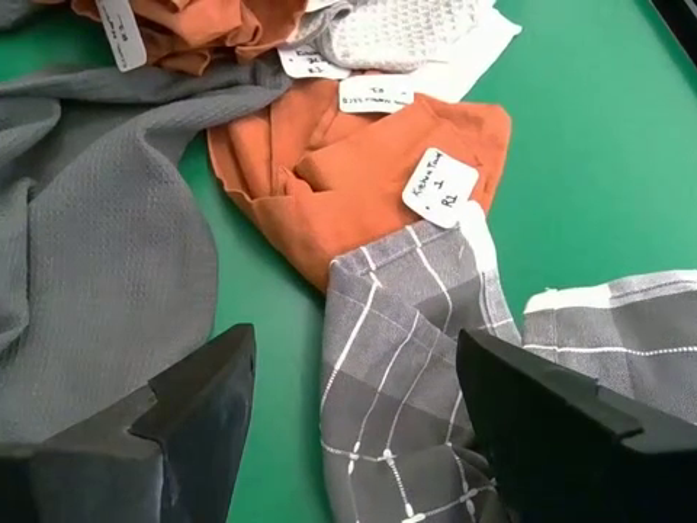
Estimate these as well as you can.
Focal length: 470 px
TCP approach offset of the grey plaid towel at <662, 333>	0.063 m
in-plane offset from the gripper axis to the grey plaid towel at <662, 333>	Right by 0.122 m and down by 0.032 m
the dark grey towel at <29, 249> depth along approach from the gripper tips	0.139 m
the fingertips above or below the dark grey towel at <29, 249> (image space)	Below
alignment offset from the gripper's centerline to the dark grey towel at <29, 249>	Left by 0.164 m and down by 0.024 m
